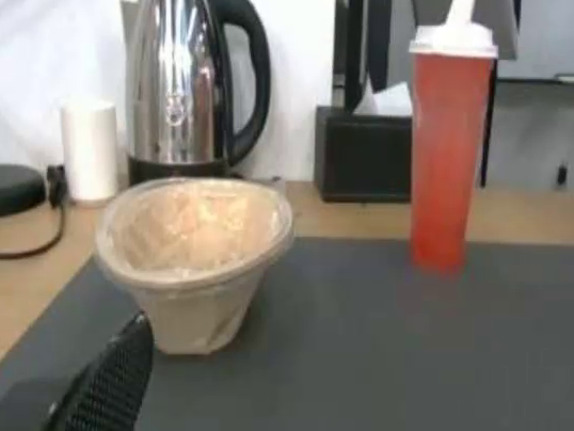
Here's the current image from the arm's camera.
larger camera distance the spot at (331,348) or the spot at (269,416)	The spot at (331,348).
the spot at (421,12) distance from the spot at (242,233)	170.2 cm.
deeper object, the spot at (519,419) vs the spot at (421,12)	The spot at (421,12).
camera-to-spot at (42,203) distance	73.2 cm.
